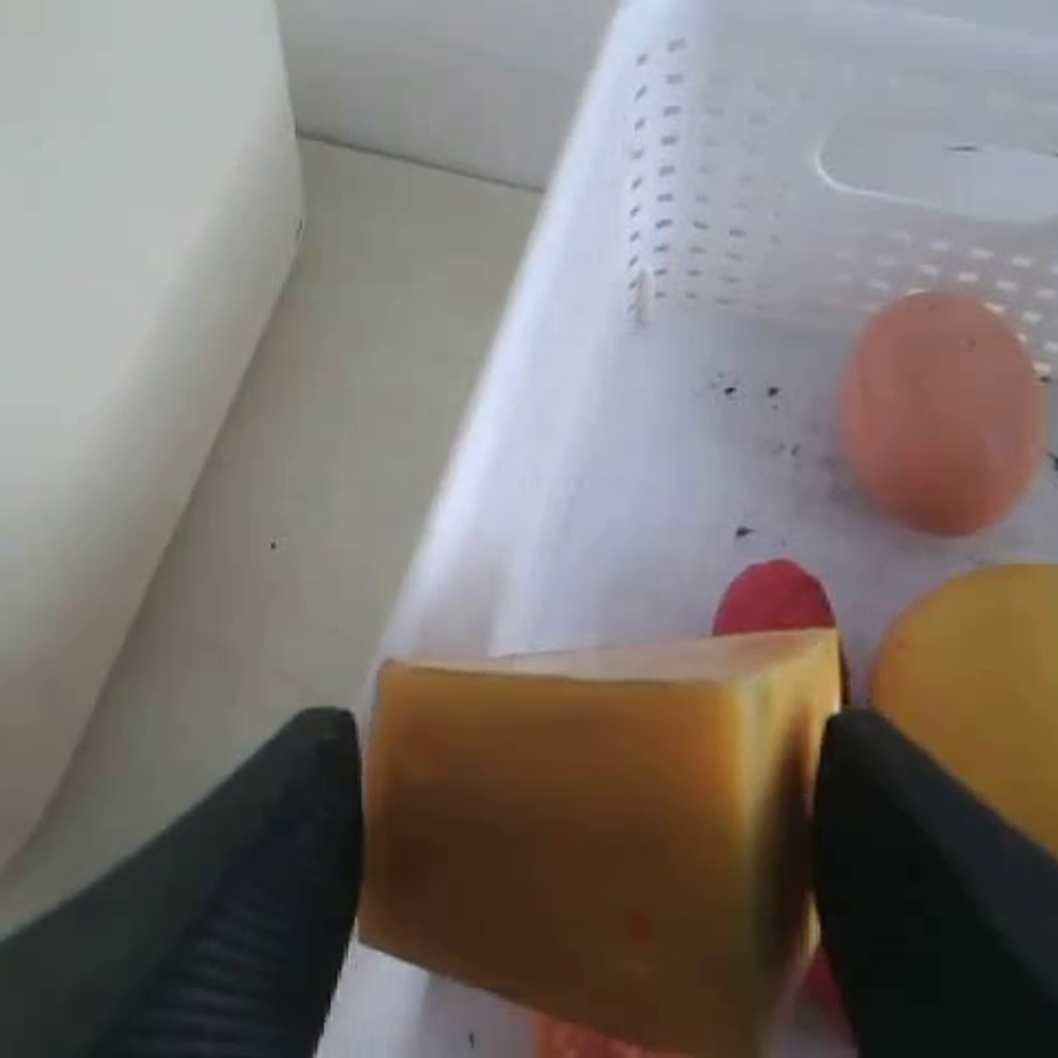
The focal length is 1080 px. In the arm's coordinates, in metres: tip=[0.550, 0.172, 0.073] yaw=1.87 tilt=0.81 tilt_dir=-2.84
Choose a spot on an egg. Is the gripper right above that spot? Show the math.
Egg: pixel (944, 395)
Spot straight below the gripper: (598, 792)
Gap right in the image ≈ 0.074 m
Gap up in the image ≈ 0.095 m
Image right, in the arm's axes = (cos(yaw), sin(yaw)) = (cos(1.87), sin(1.87)) = (-0.295, 0.956)
Image up, in the arm's axes = (-sin(yaw), cos(yaw)) = (-0.956, -0.295)
Move = gap right × image right + gap up × image up = 0.074 × (-0.295, 0.956) + 0.095 × (-0.956, -0.295) = (-0.113, 0.043) m
New position = tip + move = (0.550, 0.172) + (-0.113, 0.043) = (0.437, 0.215) m
Distance to move = √((-0.113)² + 0.043²) = 0.121 m
Lined up (within 0.02 m)? 0.121 ≥ 0.02, so no
